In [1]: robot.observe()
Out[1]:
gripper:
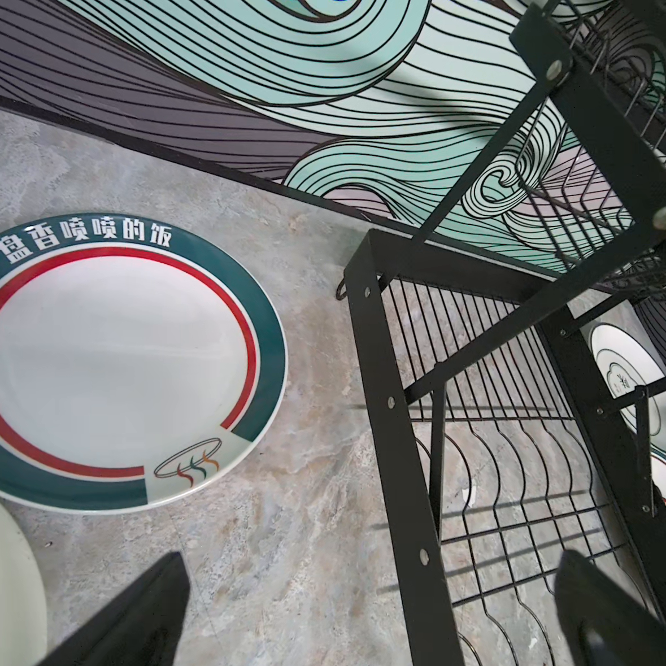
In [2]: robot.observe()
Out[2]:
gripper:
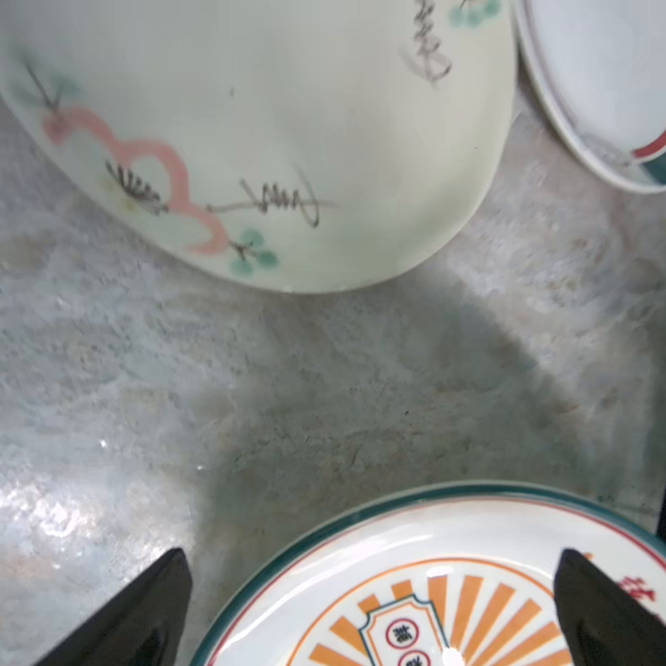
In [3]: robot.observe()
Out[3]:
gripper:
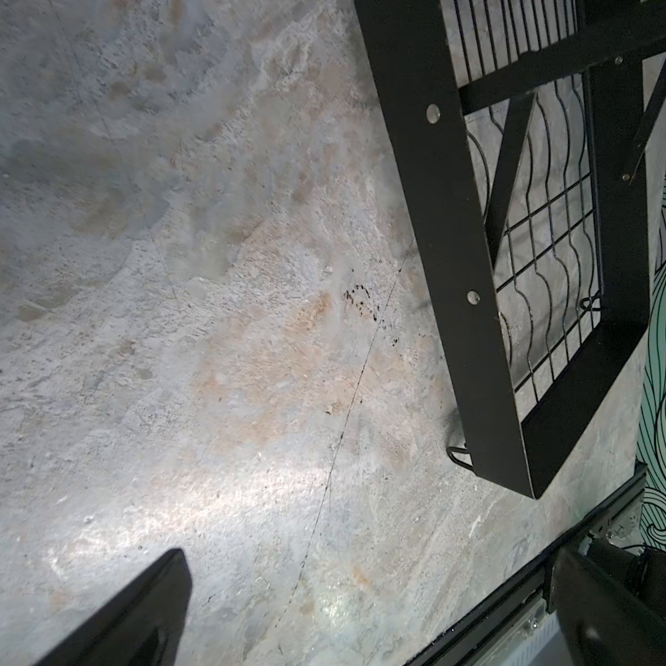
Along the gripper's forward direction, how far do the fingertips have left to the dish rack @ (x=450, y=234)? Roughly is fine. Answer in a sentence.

Moving straight along its axis, the tool tip reaches the level of the dish rack @ (x=450, y=234) after 16 cm.

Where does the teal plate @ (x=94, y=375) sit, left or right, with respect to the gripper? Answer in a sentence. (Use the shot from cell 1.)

For alignment with the teal plate @ (x=94, y=375), the direction of travel is left.

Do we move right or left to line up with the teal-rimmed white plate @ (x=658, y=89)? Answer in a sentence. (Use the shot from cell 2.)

In the photo, the teal-rimmed white plate @ (x=658, y=89) is found to the right of the gripper.

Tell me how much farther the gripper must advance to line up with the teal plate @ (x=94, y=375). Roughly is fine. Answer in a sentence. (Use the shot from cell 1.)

The forward offset of the teal plate @ (x=94, y=375) from the gripper's fingertips along the gripper's pointing direction is 14 cm.

